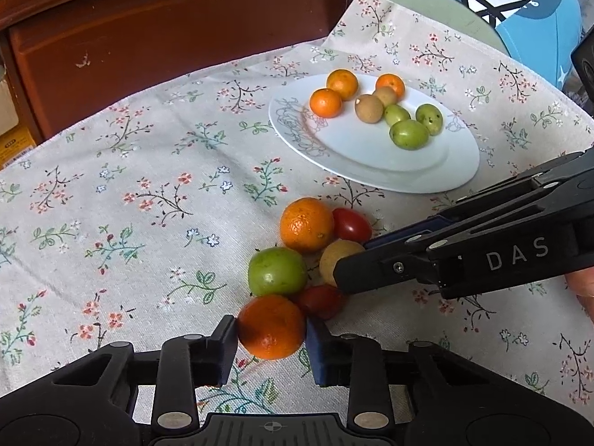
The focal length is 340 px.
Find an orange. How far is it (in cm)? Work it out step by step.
Pixel: (272, 325)
Opposite edges: (271, 294), (271, 359)
Size in the image = 359 - 294 = 65 px
True size ≈ 3.0 cm
Distance from the camera = focal length · true size / size in the image = 340 · 3.0 / 65 = 15.7 cm
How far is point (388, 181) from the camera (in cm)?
23.7
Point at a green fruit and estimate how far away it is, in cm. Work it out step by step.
Pixel: (276, 270)
Opposite edges: (248, 272), (306, 269)
Size in the image = √((306 - 248)² + (272 - 269)²) = 58 px
True size ≈ 3.1 cm
Distance from the camera = focal length · true size / size in the image = 340 · 3.1 / 58 = 18.2 cm
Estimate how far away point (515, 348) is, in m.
0.163
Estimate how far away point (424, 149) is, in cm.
27.8
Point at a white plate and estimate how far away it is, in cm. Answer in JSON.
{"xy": [357, 150], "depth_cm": 27.2}
